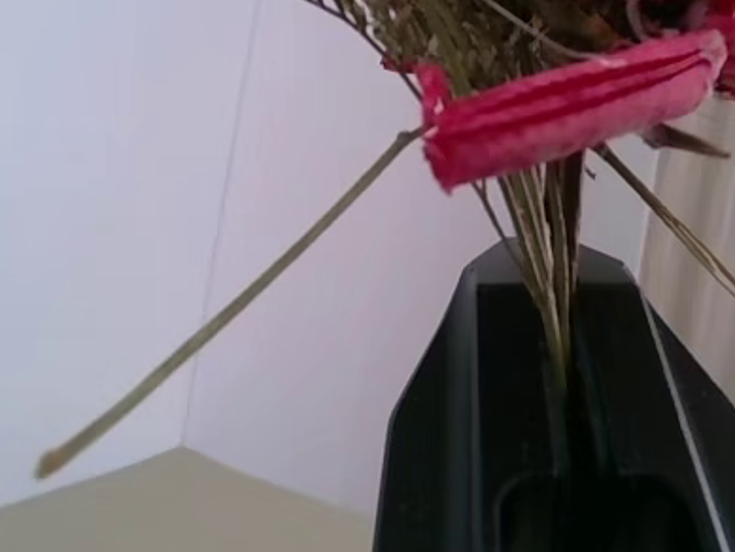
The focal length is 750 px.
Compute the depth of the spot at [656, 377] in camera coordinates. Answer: 6.4 centimeters.
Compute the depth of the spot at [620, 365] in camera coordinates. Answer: 6.5 centimeters.
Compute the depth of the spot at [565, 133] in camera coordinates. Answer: 6.2 centimeters.
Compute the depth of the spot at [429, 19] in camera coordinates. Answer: 8.5 centimeters.
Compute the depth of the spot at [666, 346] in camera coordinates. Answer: 6.6 centimeters.
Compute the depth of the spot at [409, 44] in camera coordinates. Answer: 8.7 centimeters.
